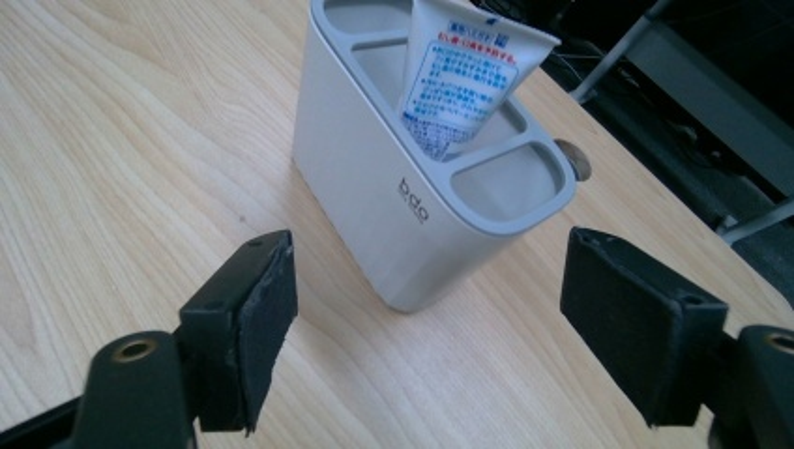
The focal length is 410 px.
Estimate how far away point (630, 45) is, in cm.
154.7
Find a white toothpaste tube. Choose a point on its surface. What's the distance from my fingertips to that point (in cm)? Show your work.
Where the fingertips would meet: at (428, 248), depth ~ 11.2 cm
White toothpaste tube: at (474, 51), depth ~ 16.6 cm
Forward = object depth - fingertip depth = 16.6 - 11.2 = 5.4 cm
Right of the fingertips ~ 2.3 cm
Down from the fingertips ~ -7.7 cm
Straight-line distance = sqrt(forward**2 + right**2 + down**2) = sqrt(5.4**2 + 2.3**2 + (-7.7)**2) = 9.7 cm
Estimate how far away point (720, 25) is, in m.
1.51
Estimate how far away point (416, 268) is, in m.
0.20
